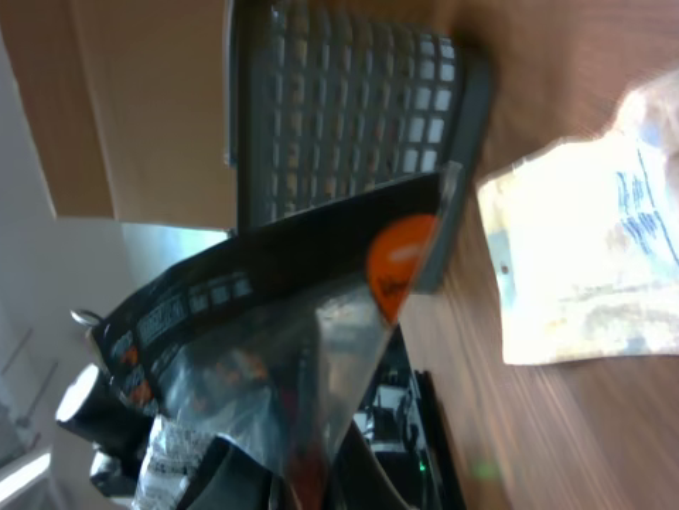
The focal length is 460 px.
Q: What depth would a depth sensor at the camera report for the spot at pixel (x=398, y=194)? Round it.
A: about 3 inches
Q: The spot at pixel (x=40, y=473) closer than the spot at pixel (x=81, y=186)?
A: no
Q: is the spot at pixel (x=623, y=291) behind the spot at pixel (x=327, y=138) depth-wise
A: no
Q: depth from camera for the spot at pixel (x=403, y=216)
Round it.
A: about 3 inches
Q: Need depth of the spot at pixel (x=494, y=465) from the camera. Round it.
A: about 18 inches
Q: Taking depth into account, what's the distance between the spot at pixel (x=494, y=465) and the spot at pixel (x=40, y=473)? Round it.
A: about 129 inches
